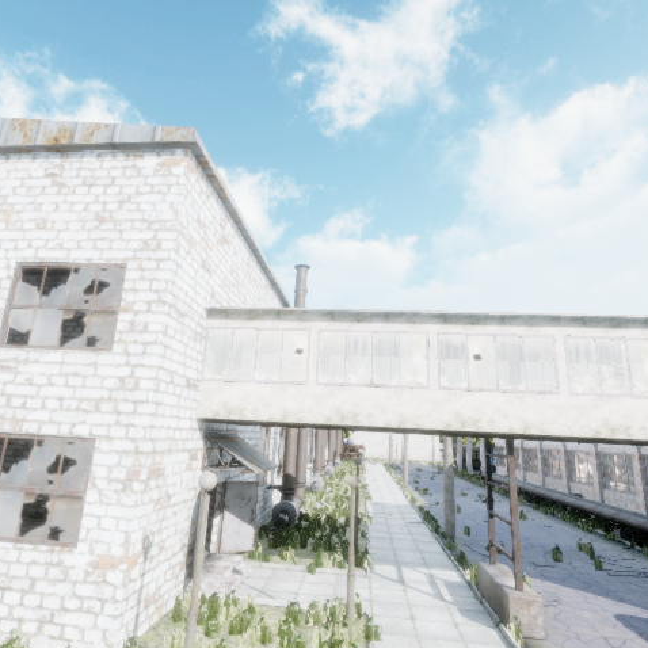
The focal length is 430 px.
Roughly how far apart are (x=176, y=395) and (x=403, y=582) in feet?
30.0

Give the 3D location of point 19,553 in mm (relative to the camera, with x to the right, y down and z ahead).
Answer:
(-6129, 4614, 8702)

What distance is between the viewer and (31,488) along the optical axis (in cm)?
904

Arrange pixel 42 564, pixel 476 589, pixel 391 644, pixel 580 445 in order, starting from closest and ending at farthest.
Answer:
pixel 42 564, pixel 391 644, pixel 476 589, pixel 580 445

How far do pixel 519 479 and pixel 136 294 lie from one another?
42.0 meters

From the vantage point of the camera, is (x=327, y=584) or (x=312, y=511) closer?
(x=327, y=584)

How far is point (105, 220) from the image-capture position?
34.4ft

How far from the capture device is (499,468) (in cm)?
4788

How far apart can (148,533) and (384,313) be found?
7.68 meters

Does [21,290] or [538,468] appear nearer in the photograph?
[21,290]

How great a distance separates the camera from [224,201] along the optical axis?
1326 cm

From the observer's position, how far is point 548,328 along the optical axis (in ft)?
37.7

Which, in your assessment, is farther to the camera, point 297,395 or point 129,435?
point 297,395

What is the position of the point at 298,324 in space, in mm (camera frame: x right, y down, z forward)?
(-718, 13, 12116)

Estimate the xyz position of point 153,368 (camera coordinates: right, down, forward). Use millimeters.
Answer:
(-3733, 959, 9435)

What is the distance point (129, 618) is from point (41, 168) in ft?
35.2

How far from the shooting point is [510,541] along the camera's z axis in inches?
792

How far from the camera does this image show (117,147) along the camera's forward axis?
35.6 ft

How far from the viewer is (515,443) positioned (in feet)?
141

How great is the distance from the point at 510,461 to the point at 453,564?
264 inches

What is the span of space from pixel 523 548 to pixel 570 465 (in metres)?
15.9

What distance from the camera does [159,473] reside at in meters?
9.71

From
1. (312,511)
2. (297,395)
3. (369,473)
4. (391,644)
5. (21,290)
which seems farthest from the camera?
(369,473)
